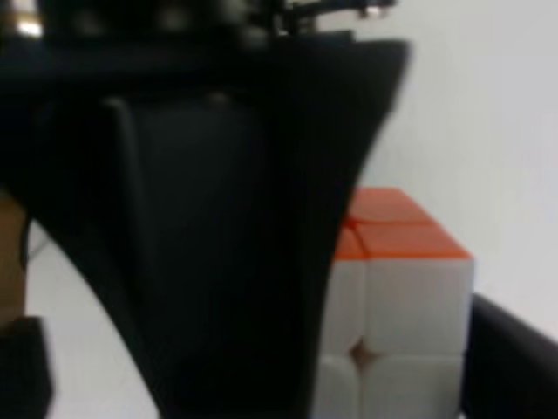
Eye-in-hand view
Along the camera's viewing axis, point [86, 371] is 36.3 centimetres out.
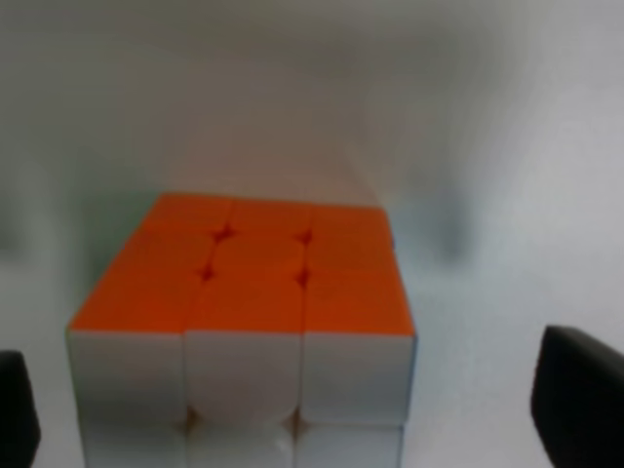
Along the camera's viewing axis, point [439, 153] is 14.1 centimetres out.
